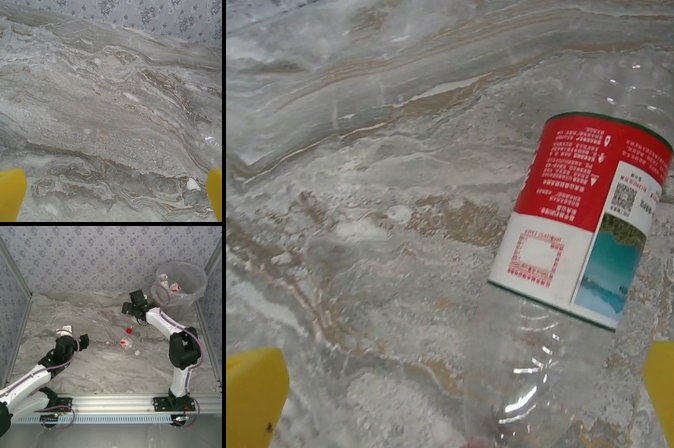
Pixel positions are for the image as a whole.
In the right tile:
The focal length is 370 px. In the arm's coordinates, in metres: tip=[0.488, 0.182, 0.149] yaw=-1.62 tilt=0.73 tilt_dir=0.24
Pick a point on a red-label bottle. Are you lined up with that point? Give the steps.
Red-label bottle: pixel (583, 215)
Going straight down, the gripper lands at: (508, 343)
Offset right in the image ≈ 0.036 m
Offset up in the image ≈ 0.054 m
Image right, in the arm's axes = (cos(yaw), sin(yaw)) = (cos(-1.62), sin(-1.62)) = (-0.049, -0.999)
Image up, in the arm's axes = (-sin(yaw), cos(yaw)) = (0.999, -0.049)
Move = offset right · image right + offset up · image up = 0.036 · (-0.049, -0.999) + 0.054 · (0.999, -0.049) = (0.052, -0.039) m
Goal = tip + move = (0.488, 0.182) + (0.052, -0.039) = (0.540, 0.143) m
Length of the move = √(0.052² + (-0.039)²) = 0.065 m
Lined up (within 0.02 m)? 0.065 ≥ 0.02, so no
